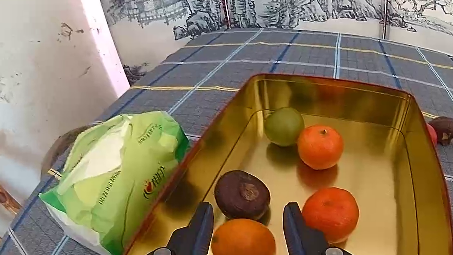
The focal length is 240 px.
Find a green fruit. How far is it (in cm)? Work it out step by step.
Position in the image: (283, 125)
Opposite edges: (274, 143), (292, 108)
Apparent size = sqrt((292 - 274)**2 + (143 - 108)**2) = 39 px
True size ~ 3.7 cm
Distance from the camera = focal length * true size / apparent size = 240 * 3.7 / 39 = 22.8 cm
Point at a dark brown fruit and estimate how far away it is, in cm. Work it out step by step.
Position in the image: (242, 194)
Opposite edges: (213, 194), (269, 196)
Apparent size = sqrt((269 - 213)**2 + (196 - 194)**2) = 56 px
True size ~ 4.0 cm
Distance from the camera = focal length * true size / apparent size = 240 * 4.0 / 56 = 17.1 cm
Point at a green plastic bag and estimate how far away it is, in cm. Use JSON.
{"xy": [115, 171], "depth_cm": 14.7}
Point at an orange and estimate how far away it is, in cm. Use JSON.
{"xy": [243, 247], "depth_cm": 12.1}
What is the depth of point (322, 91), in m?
0.235
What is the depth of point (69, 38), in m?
0.628
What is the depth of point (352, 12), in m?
0.566
